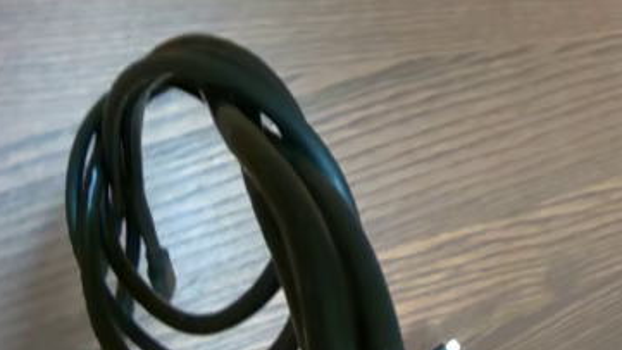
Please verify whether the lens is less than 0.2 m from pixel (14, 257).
No.
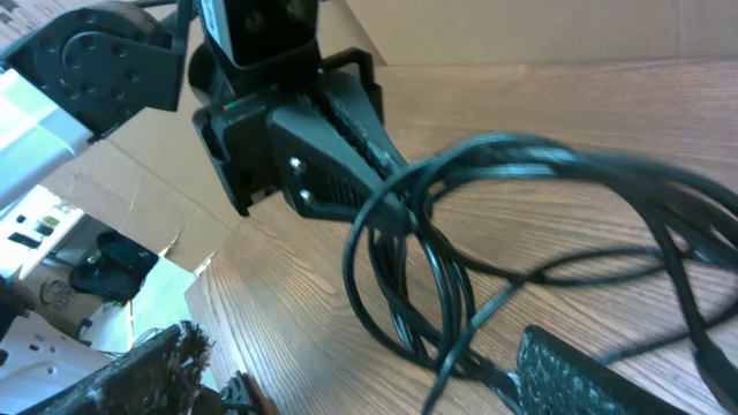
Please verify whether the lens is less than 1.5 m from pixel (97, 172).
Yes.
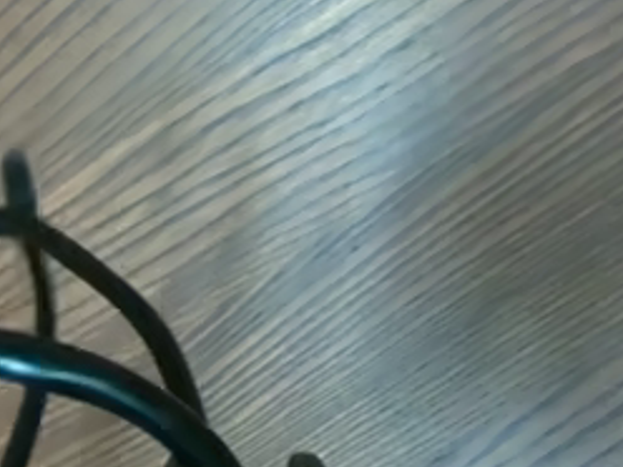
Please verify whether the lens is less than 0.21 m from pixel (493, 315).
No.
